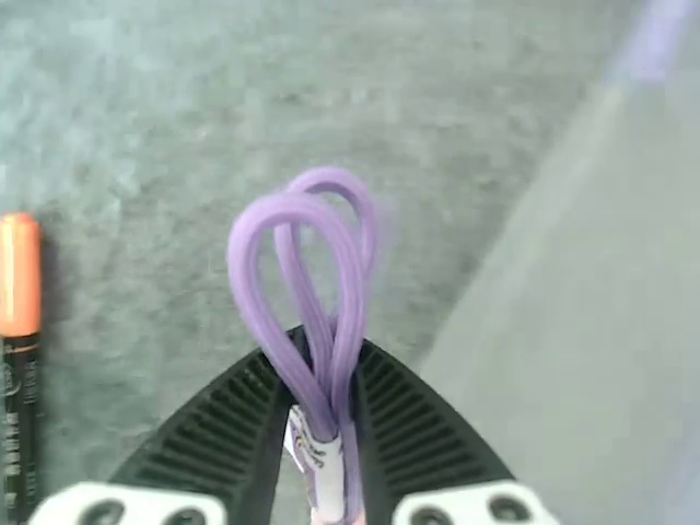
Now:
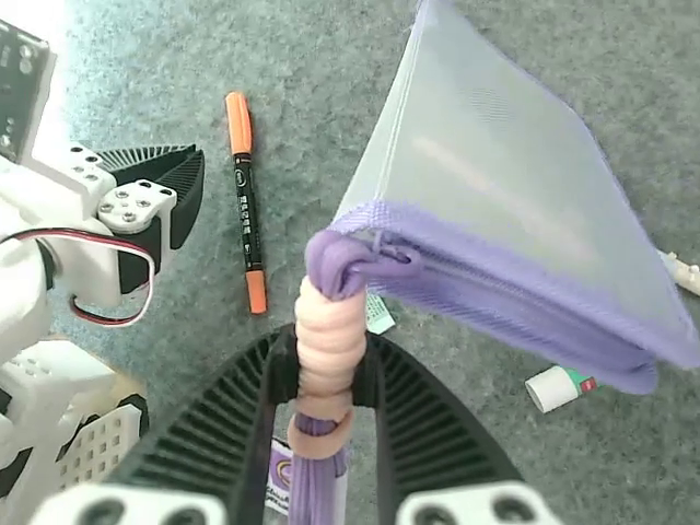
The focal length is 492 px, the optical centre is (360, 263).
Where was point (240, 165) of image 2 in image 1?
[12, 357]
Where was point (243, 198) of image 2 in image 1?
[12, 416]
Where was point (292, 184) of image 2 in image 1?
[111, 388]
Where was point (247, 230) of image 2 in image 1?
[14, 469]
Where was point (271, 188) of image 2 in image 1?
[73, 388]
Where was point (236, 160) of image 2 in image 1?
[7, 347]
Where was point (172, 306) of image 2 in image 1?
out of view
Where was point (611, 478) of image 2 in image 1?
out of view
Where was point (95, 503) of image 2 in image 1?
on the gripper
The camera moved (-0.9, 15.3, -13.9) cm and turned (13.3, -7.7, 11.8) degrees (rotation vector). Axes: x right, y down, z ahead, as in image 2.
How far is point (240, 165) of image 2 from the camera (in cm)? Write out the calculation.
Match in image 1: (12, 357)
Lens distortion: small
Without the rotation = (12, 357) rotated by (-13.3, 7.7, -11.8) degrees = (115, 535)
Shift in y = 535 − 165 = 370 px
Pixels from centre = 535 − 263 = 272 px
Depth = (focal length × move down − pixels from centre × move ahead) / shift = (492 × 15.3 − 272 × (-13.9)) / 370 = (7527.6 − (-3780.8)) / 370 = 11308.4 / 370 = 30.6 cm
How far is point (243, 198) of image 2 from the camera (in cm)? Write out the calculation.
Match in image 1: (12, 416)
Lens distortion: small
Without the rotation = (12, 416) rotated by (-13.3, 7.7, -11.8) degrees = (119, 601)
Shift in y = 601 − 198 = 403 px
Pixels from centre = 601 − 263 = 338 px
Depth = (focal length × move down − pixels from centre × move ahead) / shift = (492 × 15.3 − 338 × (-13.9)) / 403 = (7527.6 − (-4698.2)) / 403 = 12225.8 / 403 = 30.3 cm
